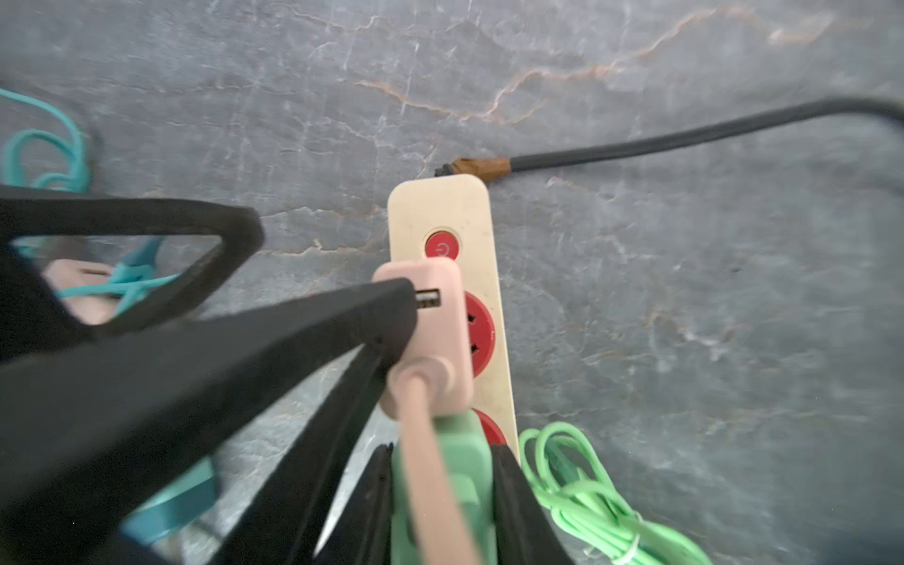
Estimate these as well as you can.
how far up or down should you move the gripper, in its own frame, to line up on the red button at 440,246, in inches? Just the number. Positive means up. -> 1.5
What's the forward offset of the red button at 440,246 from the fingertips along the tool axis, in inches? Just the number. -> 2.6
